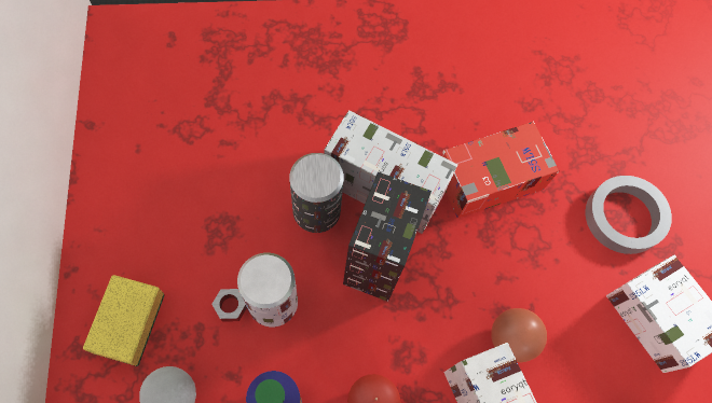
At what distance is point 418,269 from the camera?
86.5cm

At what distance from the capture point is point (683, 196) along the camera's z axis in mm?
927

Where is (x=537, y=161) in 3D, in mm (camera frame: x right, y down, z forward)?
(239, -53, 863)

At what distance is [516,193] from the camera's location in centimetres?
88.5

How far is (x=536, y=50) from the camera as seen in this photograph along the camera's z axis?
1006 millimetres

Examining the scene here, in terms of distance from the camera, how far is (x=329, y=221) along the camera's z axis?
0.844m

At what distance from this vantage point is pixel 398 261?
2.258 ft

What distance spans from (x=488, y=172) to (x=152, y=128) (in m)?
0.480

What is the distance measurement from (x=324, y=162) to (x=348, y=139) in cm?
5.3

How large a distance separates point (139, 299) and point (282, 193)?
0.240m

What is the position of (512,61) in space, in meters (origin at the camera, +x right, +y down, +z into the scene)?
(0.238, -0.212, 0.996)

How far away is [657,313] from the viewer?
2.611ft

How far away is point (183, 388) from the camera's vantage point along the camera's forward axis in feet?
2.417

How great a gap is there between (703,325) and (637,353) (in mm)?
88

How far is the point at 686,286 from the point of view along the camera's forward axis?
0.811m

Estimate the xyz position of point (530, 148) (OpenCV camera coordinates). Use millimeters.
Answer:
(231, -71, 870)
